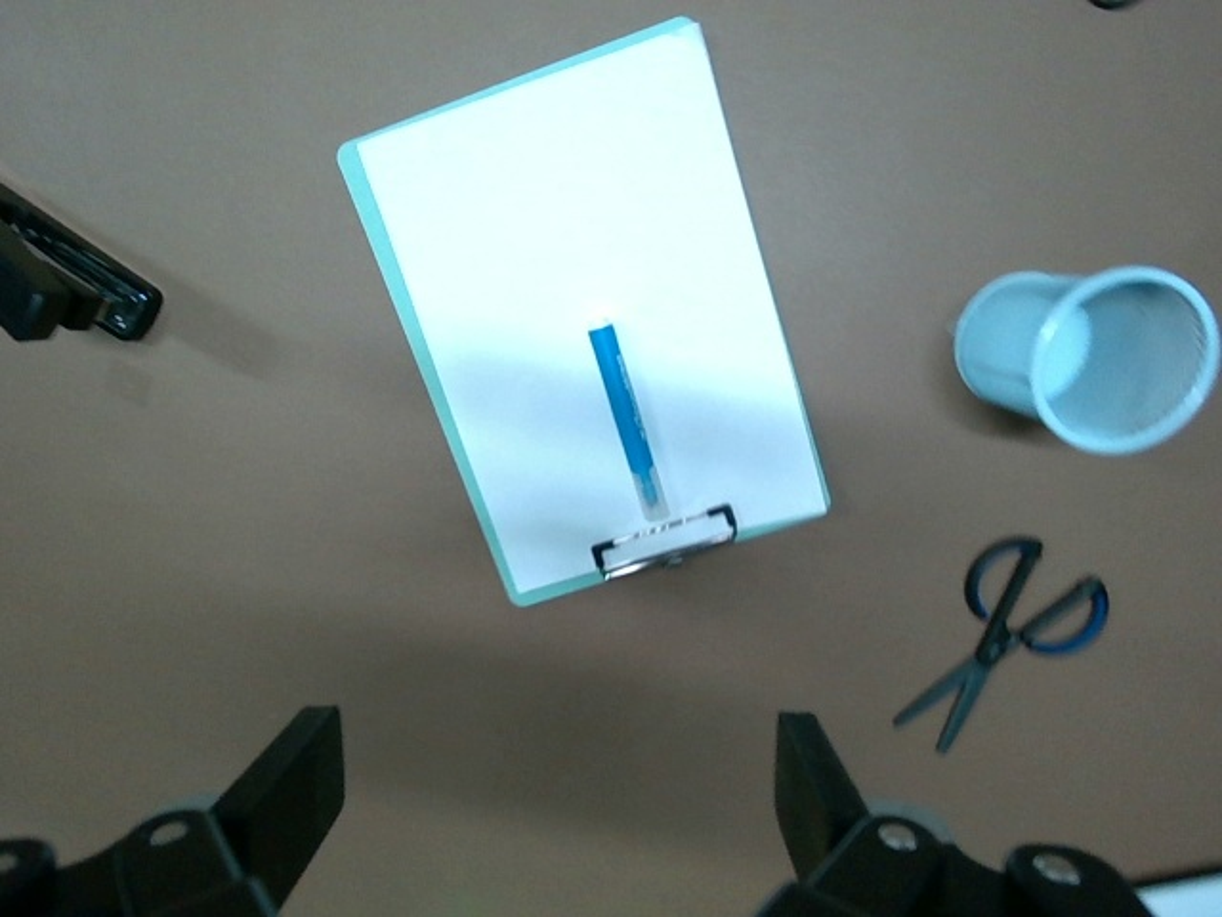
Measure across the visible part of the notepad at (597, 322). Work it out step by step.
True span ≈ 22.0 cm
Endpoints: (429, 386), (761, 261)
Apparent span = √((761 − 429)² + (386 − 261)²) = 355 px
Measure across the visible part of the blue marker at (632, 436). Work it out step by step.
True span ≈ 12.7 cm
Endpoints: (599, 326), (656, 516)
Apparent span = √((656 − 599)² + (516 − 326)²) = 198 px
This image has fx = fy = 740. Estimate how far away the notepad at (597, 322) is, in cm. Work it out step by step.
Distance from the camera = focal length × true span ÷ apparent span = 740 × 22.0 ÷ 355 = 45.9 cm
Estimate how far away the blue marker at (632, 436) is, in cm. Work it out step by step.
Distance from the camera = focal length × true span ÷ apparent span = 740 × 12.7 ÷ 198 = 47.5 cm
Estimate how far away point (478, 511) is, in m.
0.487
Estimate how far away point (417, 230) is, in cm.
44.7
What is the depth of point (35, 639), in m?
0.518
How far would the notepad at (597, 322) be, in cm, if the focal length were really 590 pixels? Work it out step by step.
Distance from the camera = focal length × true span ÷ apparent span = 590 × 22.0 ÷ 355 = 36.6 cm
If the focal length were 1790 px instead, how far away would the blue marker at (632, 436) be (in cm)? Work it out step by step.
Distance from the camera = focal length × true span ÷ apparent span = 1790 × 12.7 ÷ 198 = 114.8 cm
